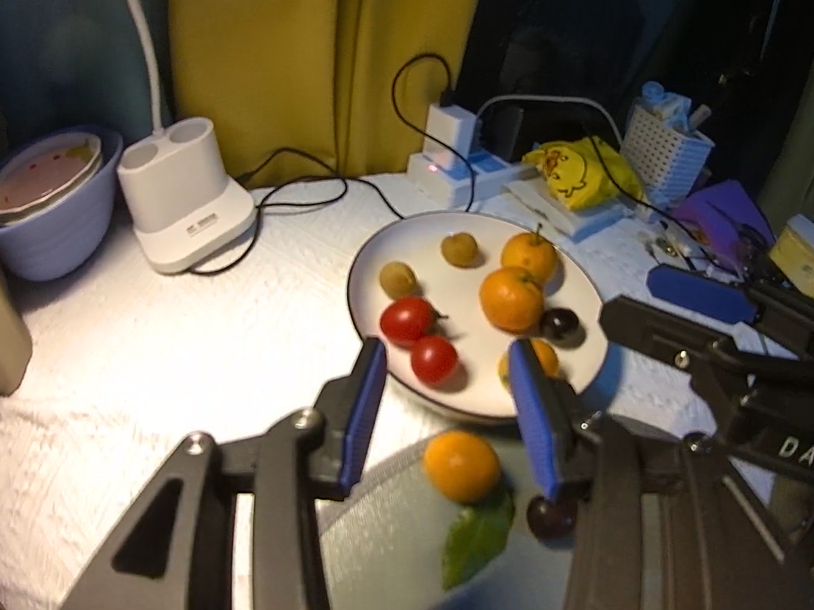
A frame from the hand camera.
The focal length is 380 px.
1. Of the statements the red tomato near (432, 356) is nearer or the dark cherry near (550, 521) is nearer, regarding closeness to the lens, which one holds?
The dark cherry is nearer
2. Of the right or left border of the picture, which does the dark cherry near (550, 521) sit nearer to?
Right
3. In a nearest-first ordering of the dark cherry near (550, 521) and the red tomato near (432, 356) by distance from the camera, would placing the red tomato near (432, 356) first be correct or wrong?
Wrong
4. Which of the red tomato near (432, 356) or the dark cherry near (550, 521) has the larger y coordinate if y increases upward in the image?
The red tomato
